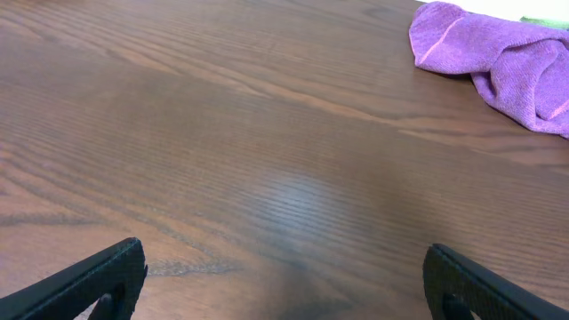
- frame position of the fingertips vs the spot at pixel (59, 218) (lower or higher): lower
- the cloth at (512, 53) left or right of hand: right
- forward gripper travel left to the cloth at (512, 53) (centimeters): 26.2
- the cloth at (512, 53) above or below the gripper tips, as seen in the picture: above
